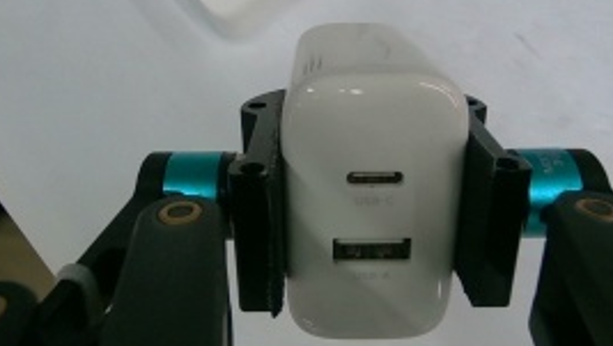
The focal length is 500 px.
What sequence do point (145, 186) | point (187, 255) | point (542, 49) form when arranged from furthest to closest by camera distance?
point (542, 49)
point (145, 186)
point (187, 255)

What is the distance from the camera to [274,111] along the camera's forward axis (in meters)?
0.108

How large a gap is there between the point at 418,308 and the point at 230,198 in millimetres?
47

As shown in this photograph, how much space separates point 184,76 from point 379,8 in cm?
10.1

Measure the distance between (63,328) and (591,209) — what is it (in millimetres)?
76

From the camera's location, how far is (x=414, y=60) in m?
0.093

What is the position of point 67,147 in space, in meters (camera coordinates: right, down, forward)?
(-0.114, -0.012, 0.239)

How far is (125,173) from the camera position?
236 millimetres

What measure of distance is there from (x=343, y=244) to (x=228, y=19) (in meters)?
0.148

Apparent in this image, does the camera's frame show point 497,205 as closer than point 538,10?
Yes

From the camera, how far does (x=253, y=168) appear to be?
0.085 meters

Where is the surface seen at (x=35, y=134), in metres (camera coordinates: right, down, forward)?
(-0.131, -0.019, 0.240)

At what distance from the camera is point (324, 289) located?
0.101m

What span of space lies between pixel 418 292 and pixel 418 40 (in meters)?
0.163

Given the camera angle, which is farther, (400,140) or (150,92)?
(150,92)

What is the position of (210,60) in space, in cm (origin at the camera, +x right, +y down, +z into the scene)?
(-4.7, -5.5, 23.9)

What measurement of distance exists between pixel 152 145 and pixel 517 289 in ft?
0.583

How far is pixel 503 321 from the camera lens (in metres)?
0.220

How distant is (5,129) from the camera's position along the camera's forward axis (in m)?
0.241

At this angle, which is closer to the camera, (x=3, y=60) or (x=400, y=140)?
(x=400, y=140)

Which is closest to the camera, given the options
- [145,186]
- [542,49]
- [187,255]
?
[187,255]

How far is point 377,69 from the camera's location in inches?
3.50

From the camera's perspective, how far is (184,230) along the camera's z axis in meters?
0.071
